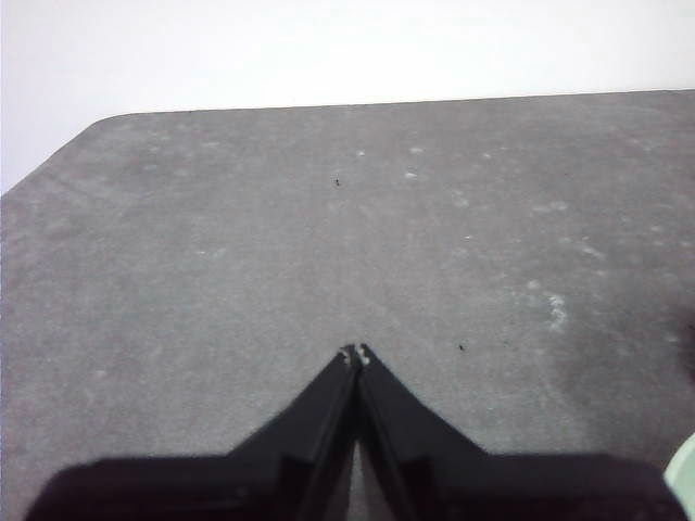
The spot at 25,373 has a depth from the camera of 29.2 cm.
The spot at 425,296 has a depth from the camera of 34.3 cm.
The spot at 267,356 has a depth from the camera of 29.8 cm.
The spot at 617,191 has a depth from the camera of 47.4 cm.
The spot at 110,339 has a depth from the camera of 31.6 cm.
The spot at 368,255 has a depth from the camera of 39.0 cm.
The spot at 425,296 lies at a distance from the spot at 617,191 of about 25.7 cm.
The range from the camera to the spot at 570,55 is 71.9 cm.
